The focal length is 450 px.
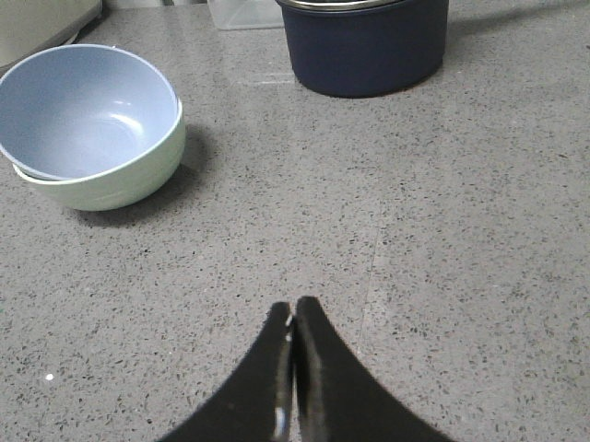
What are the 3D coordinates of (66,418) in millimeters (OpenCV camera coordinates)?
(-124, 114, 252)

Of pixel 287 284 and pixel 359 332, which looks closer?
pixel 359 332

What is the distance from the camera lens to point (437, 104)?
1.348 feet

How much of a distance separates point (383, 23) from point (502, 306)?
0.25 metres

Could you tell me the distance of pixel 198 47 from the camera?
23.24 inches

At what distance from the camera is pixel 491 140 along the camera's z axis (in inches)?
14.25

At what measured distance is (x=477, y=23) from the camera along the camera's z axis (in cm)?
51.2

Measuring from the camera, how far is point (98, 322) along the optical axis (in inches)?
11.62

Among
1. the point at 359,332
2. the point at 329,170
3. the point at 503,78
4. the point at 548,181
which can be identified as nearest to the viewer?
the point at 359,332

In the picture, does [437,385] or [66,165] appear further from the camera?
[66,165]

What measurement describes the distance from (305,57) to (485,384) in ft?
1.07

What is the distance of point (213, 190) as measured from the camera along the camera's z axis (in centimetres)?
37.5

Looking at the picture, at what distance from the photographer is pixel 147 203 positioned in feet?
1.23

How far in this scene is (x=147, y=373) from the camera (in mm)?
263

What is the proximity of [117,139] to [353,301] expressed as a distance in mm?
258

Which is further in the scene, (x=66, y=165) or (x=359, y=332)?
(x=66, y=165)

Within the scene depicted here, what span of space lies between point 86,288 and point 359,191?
20.9cm

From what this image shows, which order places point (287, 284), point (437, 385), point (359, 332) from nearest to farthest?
point (437, 385)
point (359, 332)
point (287, 284)

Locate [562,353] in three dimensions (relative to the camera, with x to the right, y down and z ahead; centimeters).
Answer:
(13.8, 7.3, 23.3)

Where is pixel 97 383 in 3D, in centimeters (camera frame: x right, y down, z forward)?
(-11.2, 10.0, 26.4)

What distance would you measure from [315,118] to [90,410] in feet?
0.97

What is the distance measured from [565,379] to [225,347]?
0.18 m

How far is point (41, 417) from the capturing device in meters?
0.25
